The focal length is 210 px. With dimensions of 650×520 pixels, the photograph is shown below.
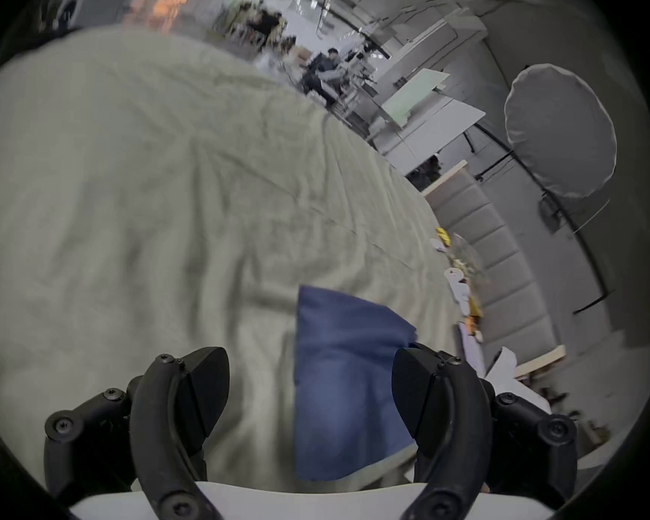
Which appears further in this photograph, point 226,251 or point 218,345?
point 226,251

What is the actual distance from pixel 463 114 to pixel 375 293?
3329mm

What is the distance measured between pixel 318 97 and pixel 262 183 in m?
3.401

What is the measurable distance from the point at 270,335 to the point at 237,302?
1.52 inches

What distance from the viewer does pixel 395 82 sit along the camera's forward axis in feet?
12.958

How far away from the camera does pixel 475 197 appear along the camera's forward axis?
958 millimetres

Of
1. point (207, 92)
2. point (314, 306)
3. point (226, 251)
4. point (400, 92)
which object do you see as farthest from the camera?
point (400, 92)

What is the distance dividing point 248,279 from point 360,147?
77.9 centimetres

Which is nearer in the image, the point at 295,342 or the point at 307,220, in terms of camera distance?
the point at 295,342

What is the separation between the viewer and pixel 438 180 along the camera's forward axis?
1.192 metres

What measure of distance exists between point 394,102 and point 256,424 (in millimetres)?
4691

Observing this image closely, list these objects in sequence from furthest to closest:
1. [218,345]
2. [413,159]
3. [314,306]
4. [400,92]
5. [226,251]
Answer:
1. [400,92]
2. [413,159]
3. [314,306]
4. [226,251]
5. [218,345]

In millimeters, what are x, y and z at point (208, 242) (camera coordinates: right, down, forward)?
(-99, -15, 163)

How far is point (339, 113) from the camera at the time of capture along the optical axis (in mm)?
3426

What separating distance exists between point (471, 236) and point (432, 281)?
0.625 meters

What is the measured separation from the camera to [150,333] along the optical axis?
0.101 m

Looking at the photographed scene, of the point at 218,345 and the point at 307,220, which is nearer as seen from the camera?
the point at 218,345

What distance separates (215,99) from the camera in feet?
0.897

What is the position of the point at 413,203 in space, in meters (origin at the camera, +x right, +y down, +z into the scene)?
(0.404, -0.255, 0.893)

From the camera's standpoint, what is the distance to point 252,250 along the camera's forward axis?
0.629 feet

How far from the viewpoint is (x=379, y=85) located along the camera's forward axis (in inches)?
158.35

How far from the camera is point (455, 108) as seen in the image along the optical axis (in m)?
2.271

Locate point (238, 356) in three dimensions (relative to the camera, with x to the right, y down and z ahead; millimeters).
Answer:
(-63, 72, 139)
